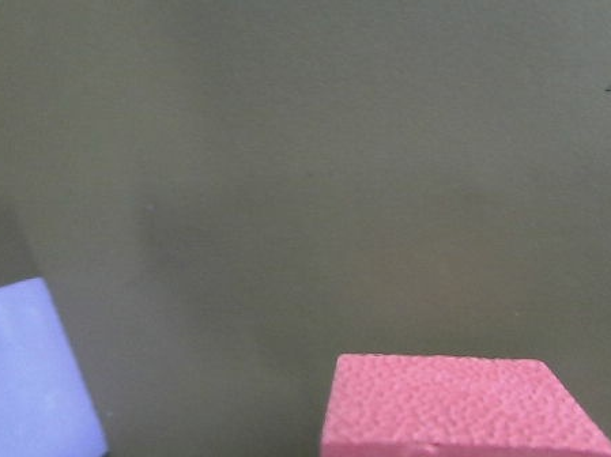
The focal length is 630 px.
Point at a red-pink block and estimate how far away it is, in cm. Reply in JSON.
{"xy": [433, 439], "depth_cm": 12.7}
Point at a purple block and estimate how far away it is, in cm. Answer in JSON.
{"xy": [31, 433], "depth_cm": 17.2}
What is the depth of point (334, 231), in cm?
20.4
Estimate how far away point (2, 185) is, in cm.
20.4
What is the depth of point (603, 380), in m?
0.206
